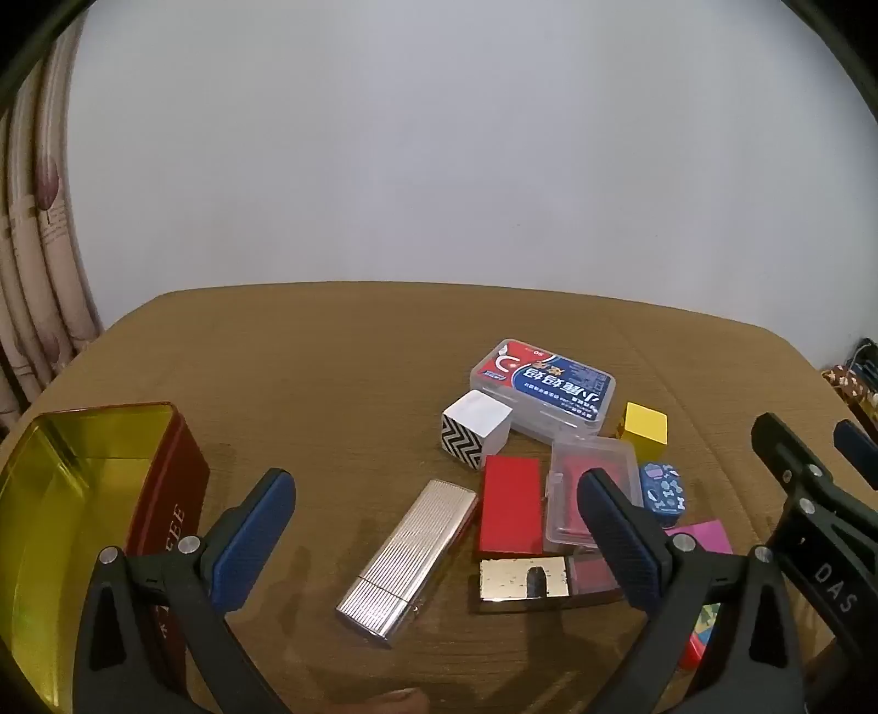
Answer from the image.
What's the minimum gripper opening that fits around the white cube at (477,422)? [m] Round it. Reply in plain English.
That'd be about 0.04 m.
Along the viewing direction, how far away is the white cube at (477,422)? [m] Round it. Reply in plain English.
I'd estimate 0.16 m.
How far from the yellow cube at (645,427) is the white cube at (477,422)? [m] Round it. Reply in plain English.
0.09 m
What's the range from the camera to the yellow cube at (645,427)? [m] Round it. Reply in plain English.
Somewhere near 0.15 m.
